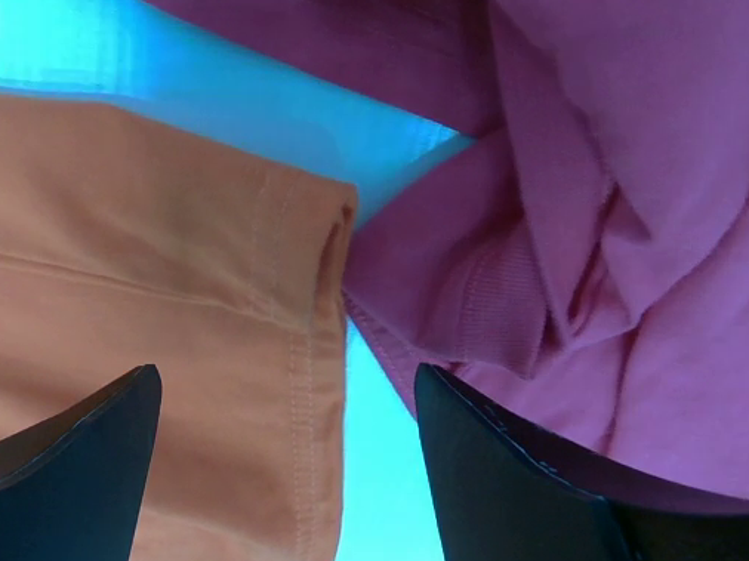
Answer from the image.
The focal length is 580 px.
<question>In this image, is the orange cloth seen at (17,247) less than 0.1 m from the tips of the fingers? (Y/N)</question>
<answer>Y</answer>
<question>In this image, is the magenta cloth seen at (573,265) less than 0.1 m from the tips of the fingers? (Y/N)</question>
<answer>Y</answer>
